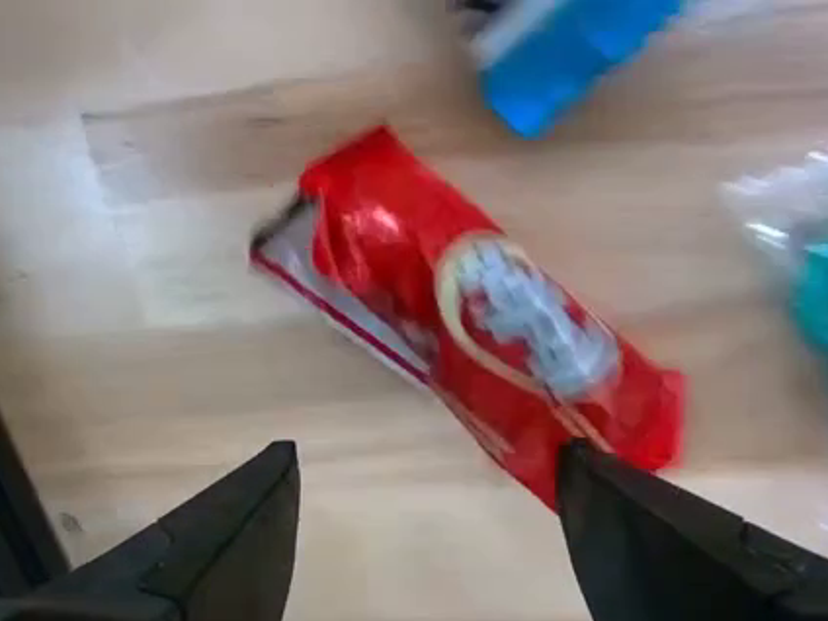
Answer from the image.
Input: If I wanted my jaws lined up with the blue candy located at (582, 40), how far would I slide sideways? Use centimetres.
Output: 2.0 centimetres right
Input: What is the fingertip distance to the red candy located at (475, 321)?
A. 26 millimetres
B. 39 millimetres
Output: A
